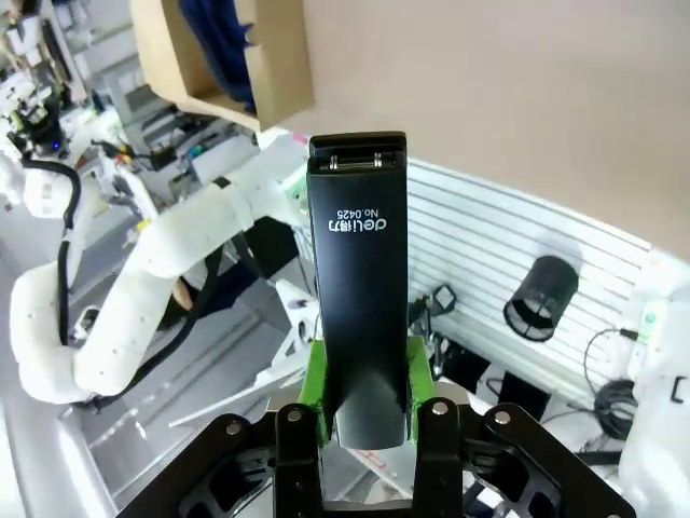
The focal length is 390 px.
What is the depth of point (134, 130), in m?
1.813
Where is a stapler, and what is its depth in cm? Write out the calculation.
Position in the image: (356, 271)
Edges: (318, 291), (407, 290)
Size in pixels = √((407 − 318)² + (291 − 290)²) = 89 px
True size ≈ 2.6 cm
Depth = focal length × true size / size in pixels = 390 × 2.6 / 89 = 11.4 cm
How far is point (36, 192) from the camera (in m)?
0.641
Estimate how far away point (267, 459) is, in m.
0.097
